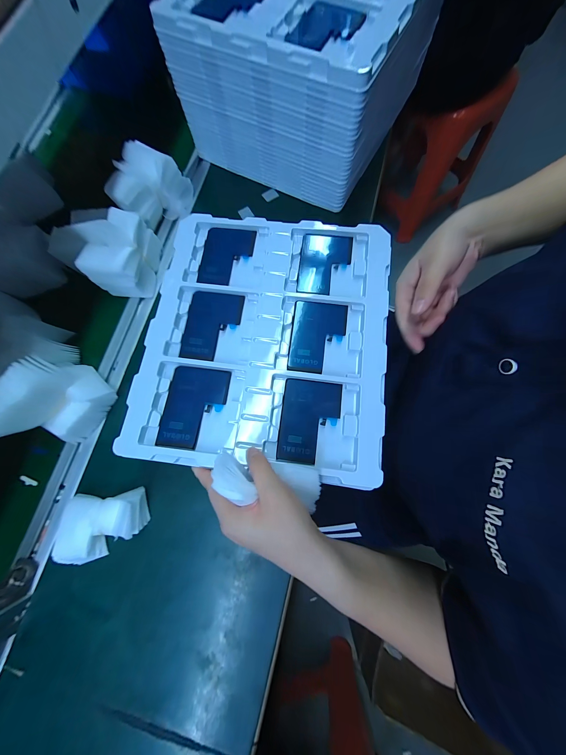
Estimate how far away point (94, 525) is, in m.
0.289
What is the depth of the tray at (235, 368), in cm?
29.5
